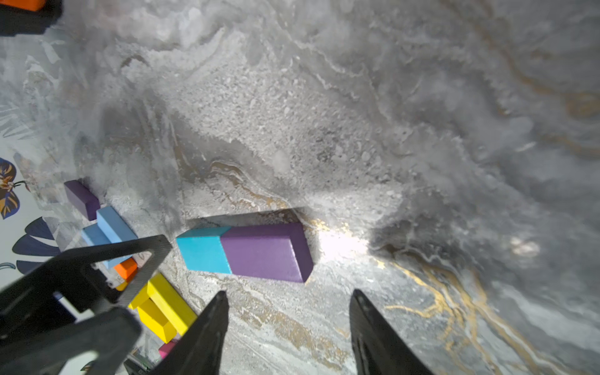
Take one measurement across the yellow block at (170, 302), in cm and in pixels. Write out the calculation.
Actual size ≈ 2.6 cm
Endpoints: (161, 311), (179, 296)
Size in pixels = √((179 − 161)² + (311 − 296)²) = 23 px
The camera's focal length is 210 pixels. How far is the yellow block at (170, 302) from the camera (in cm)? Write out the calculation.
Distance = focal length × actual size / size in pixels = 210 × 2.6 / 23 = 23.7 cm
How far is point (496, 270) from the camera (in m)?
0.086
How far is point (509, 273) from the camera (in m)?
0.085
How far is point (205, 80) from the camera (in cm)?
13.3
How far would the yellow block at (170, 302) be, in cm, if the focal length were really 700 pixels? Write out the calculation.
Distance = focal length × actual size / size in pixels = 700 × 2.6 / 23 = 79.1 cm
